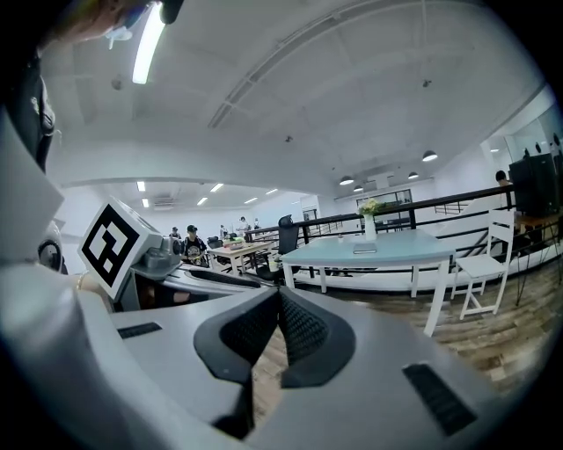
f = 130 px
nearer to lens (the spot at (353, 261) / the spot at (288, 237)) - the spot at (353, 261)
range to the spot at (275, 201) - 678 cm
the spot at (357, 137) depth - 367 cm
